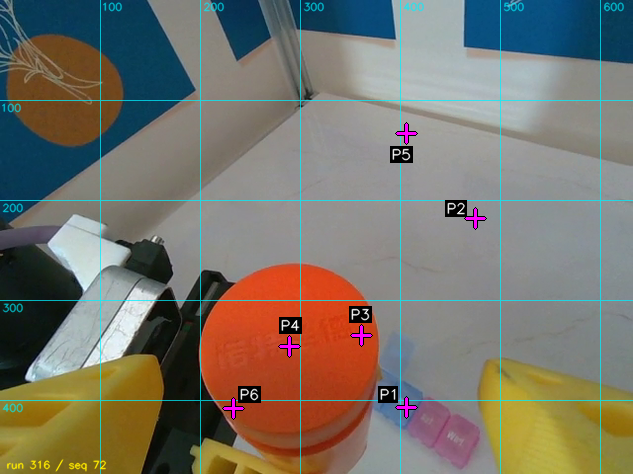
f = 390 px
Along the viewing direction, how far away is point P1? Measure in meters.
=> 0.379
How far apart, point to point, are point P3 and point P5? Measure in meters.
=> 0.641
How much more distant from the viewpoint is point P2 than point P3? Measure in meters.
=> 0.426
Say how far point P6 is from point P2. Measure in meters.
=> 0.505
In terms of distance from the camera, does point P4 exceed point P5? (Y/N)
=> N
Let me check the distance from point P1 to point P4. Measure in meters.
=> 0.323
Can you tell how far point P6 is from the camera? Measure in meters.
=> 0.095
